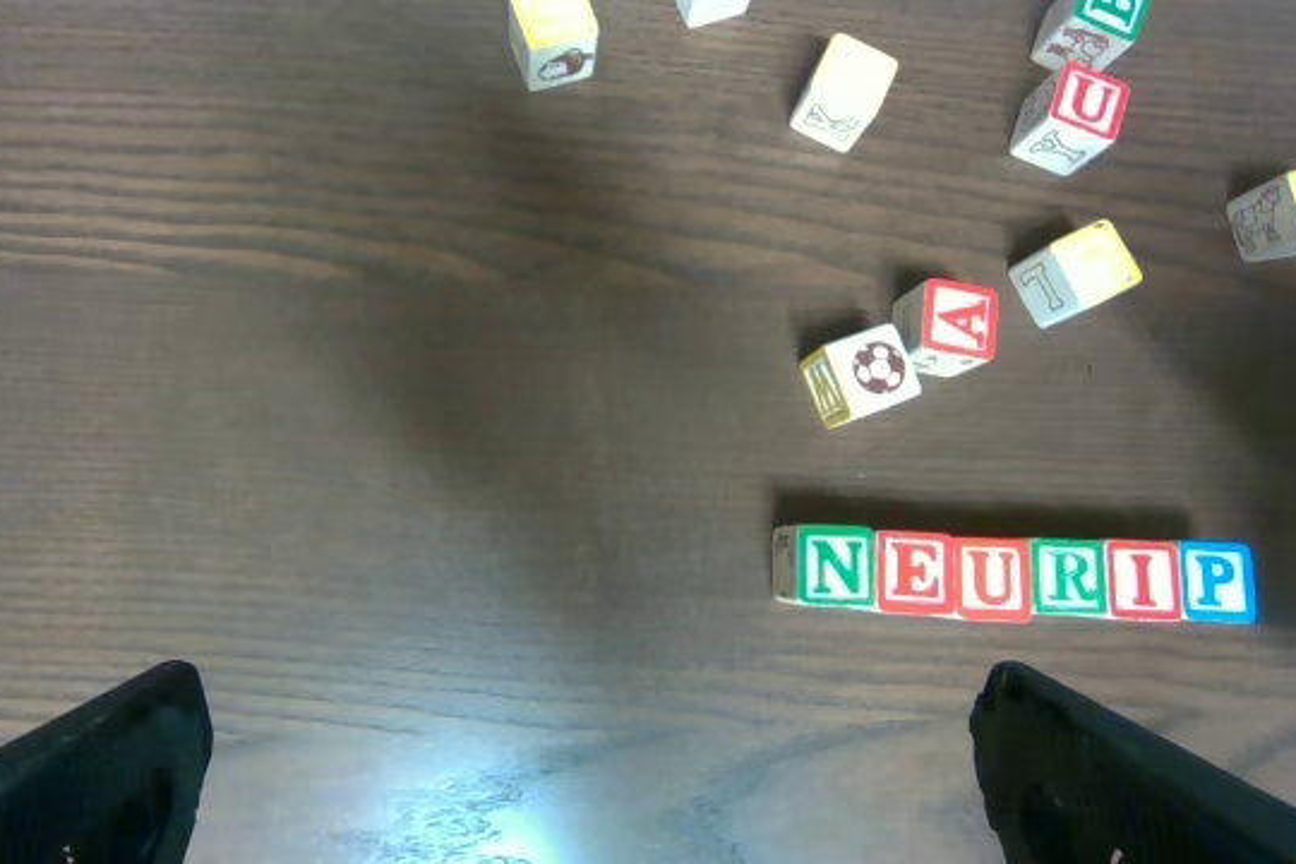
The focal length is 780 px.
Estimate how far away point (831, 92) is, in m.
0.320
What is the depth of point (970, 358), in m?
0.304
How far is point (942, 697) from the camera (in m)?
0.310
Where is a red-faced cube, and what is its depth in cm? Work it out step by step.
Position in the image: (949, 310)
Opposite edges: (945, 279), (945, 375)
Size in pixels = 375 - 279 = 96 px
True size ≈ 3.8 cm
Depth = focal length · true size / size in pixels = 780 · 3.8 / 96 = 30.9 cm
